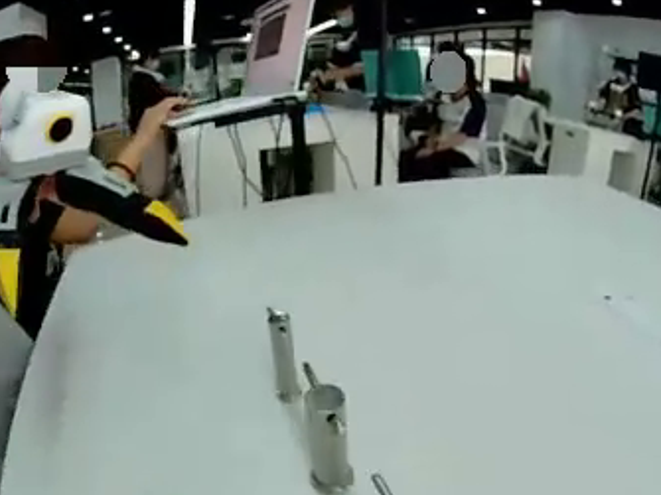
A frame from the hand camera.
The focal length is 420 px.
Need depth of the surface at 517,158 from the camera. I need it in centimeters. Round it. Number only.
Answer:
306
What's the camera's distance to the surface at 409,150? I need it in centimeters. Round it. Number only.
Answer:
248
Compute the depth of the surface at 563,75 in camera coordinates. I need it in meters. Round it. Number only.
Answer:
4.67
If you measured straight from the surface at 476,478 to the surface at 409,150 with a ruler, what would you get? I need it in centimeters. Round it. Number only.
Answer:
242
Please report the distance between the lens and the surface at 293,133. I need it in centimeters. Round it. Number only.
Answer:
99
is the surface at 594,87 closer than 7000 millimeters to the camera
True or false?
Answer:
True.
